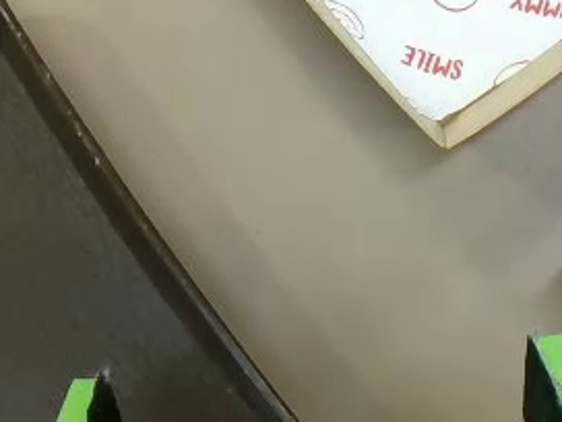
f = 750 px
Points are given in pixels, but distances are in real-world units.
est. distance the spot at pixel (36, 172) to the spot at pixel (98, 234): 3.3 cm.
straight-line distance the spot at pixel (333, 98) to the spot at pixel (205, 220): 6.0 cm.
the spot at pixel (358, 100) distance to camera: 24.6 cm.
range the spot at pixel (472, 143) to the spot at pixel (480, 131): 0.5 cm.
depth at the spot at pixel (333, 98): 24.8 cm.
